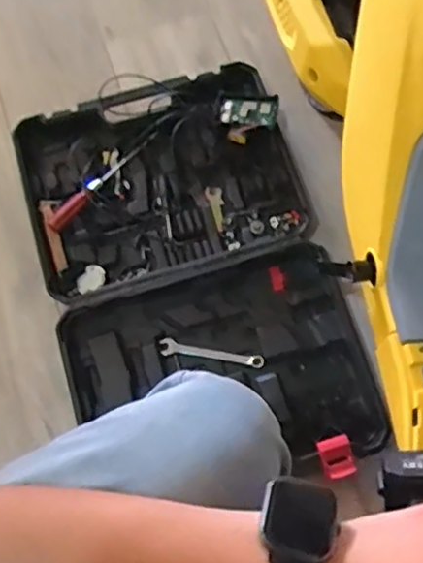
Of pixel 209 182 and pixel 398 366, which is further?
pixel 209 182

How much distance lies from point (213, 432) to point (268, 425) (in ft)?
0.15

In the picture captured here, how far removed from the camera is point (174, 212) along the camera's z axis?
985 millimetres

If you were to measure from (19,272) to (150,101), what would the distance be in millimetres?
333

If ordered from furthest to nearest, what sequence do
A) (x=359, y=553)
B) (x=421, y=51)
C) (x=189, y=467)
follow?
1. (x=421, y=51)
2. (x=189, y=467)
3. (x=359, y=553)

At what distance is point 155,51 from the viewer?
1.11 meters

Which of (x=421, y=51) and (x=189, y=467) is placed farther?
(x=421, y=51)

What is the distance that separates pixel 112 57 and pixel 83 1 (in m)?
0.11

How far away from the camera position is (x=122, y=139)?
3.315ft

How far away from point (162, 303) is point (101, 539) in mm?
599

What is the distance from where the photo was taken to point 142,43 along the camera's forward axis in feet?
3.67

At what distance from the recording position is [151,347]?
91.9cm

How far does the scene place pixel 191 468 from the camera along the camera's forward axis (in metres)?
0.41

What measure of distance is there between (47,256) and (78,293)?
83 mm

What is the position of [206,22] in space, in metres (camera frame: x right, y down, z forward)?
(-0.009, -0.443, 1.107)

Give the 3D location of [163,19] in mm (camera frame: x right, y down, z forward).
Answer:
(-81, -446, 1104)

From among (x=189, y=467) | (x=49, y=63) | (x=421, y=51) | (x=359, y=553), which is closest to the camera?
(x=359, y=553)

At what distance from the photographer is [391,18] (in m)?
0.64

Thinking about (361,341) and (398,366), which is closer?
(398,366)

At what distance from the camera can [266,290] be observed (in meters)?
0.95

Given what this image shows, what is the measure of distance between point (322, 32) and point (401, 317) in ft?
1.20

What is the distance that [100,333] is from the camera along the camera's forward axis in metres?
0.91

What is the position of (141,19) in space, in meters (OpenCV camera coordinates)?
(-0.120, -0.450, 1.116)
